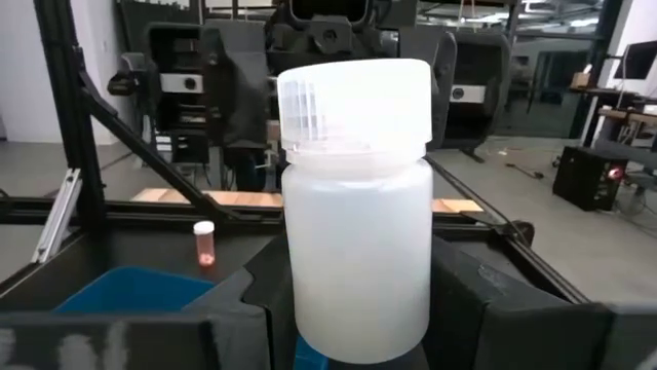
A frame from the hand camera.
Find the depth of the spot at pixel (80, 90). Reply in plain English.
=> Looks like 50.5 centimetres.
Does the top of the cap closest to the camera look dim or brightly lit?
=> It looks brightly lit, with the white nearly washed out.
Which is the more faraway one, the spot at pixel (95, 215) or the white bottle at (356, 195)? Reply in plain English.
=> The spot at pixel (95, 215) sits farther back.
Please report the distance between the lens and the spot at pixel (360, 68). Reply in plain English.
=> That's 6.6 centimetres.
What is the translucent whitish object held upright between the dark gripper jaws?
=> It is a plastic bottle with a white screw cap.
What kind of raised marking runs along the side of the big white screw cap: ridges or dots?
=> Ridges
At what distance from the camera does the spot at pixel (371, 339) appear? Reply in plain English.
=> I'd estimate 7.8 centimetres.
